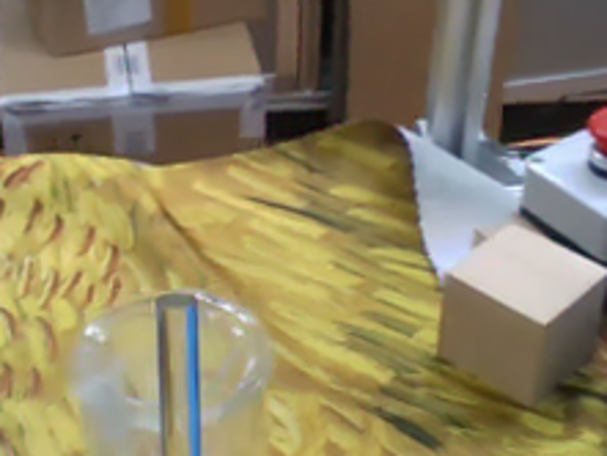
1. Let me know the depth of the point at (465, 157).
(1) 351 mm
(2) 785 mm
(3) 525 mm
2
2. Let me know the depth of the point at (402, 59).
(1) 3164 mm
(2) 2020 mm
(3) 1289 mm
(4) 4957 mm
2
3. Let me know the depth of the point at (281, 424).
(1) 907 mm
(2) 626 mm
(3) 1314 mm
2
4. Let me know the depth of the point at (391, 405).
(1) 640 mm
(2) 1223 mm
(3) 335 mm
1
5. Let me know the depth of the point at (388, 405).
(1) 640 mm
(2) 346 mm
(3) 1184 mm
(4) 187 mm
1
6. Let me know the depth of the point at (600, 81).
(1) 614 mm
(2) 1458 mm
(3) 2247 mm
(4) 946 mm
3
